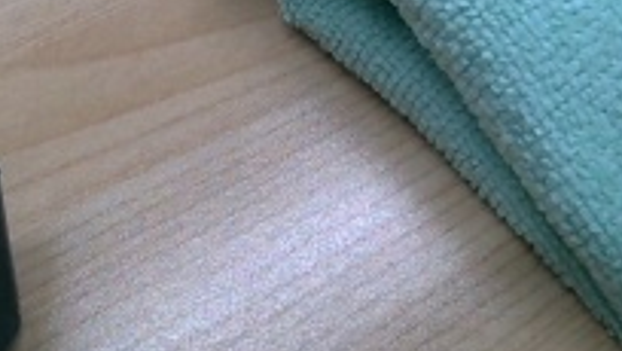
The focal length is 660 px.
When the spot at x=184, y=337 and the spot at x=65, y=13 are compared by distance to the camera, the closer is the spot at x=184, y=337.
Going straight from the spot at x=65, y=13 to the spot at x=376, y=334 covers 7.7 cm.
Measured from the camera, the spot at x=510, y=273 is 10.2 cm away.
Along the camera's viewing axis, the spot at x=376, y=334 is 9.7 cm out.
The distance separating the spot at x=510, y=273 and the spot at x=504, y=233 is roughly 0.6 cm.
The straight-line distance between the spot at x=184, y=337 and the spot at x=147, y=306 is 0.7 cm.
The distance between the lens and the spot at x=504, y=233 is 10.5 cm.
